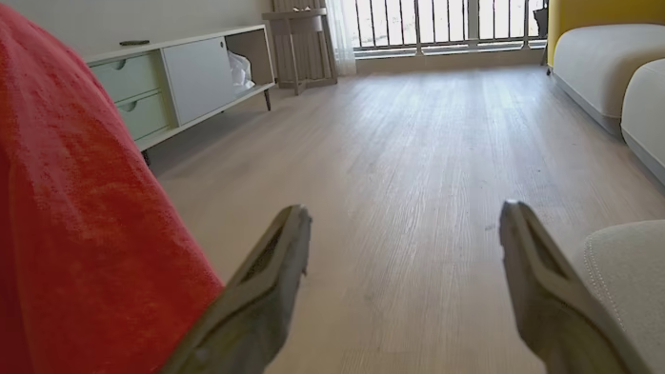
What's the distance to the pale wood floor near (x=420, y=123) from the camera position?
88.7 in
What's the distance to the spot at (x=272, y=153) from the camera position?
83.4 in
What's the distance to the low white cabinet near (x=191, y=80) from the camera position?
82.1 in
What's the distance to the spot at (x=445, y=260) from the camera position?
44.5 in
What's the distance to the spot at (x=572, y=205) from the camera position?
50.0 in
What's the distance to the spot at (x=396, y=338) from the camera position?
36.0 in
